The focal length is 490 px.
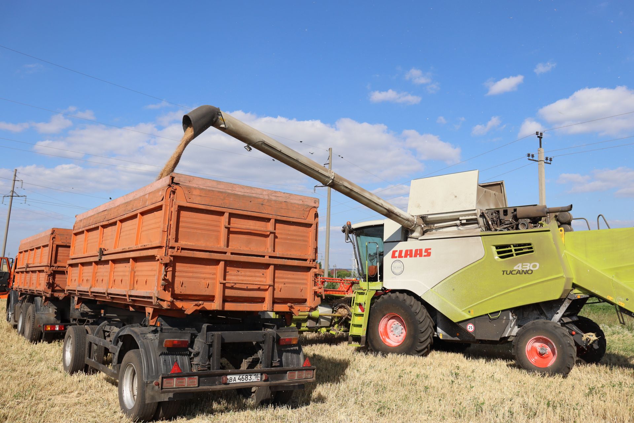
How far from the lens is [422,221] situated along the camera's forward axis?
986cm

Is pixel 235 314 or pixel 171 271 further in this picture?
pixel 235 314

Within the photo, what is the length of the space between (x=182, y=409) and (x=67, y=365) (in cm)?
293

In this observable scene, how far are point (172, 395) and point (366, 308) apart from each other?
5.77m

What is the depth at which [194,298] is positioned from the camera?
5.23 m

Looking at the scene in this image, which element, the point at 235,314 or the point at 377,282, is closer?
the point at 235,314

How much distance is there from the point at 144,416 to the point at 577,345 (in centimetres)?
740

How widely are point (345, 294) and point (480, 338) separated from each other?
4144 mm

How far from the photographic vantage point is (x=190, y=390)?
16.0ft

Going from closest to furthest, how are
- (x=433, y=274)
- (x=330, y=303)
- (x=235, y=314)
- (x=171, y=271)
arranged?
(x=171, y=271) → (x=235, y=314) → (x=433, y=274) → (x=330, y=303)

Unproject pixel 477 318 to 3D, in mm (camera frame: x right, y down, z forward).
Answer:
(2866, 1909, 8727)

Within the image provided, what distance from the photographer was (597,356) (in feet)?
28.6

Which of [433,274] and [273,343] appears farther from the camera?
[433,274]

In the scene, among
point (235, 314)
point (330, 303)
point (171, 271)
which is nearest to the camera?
point (171, 271)

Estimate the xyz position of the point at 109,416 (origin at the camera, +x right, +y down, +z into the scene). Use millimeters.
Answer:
(-2215, 2187, 5219)

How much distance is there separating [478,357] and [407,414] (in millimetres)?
4868

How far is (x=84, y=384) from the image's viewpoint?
21.4 ft

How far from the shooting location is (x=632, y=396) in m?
6.22

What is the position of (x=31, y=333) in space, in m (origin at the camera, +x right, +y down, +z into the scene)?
(-6.02, 2.56, 10.28)

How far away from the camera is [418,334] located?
916cm

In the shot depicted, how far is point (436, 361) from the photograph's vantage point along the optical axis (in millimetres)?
8883

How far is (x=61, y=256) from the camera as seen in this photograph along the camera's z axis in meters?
10.0

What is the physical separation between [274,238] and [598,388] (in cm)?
490
